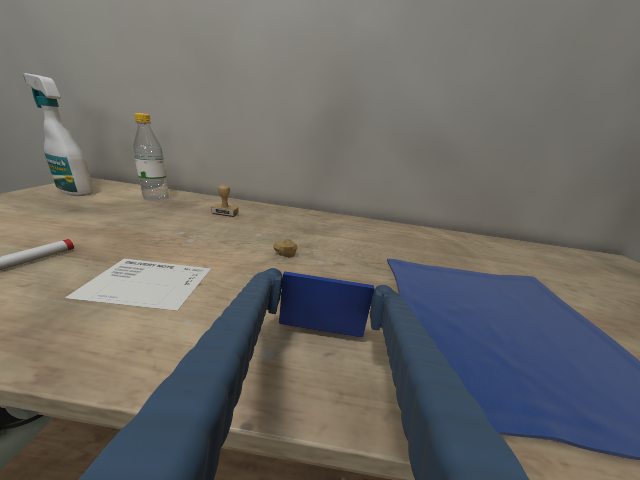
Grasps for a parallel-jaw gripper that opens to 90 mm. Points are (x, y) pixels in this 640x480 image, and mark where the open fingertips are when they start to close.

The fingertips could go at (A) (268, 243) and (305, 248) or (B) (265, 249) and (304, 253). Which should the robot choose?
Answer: B

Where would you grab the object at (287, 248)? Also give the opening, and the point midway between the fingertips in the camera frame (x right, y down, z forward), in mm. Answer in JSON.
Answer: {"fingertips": [[264, 253], [305, 251]], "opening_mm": 83, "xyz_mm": [-70, 25, 490]}

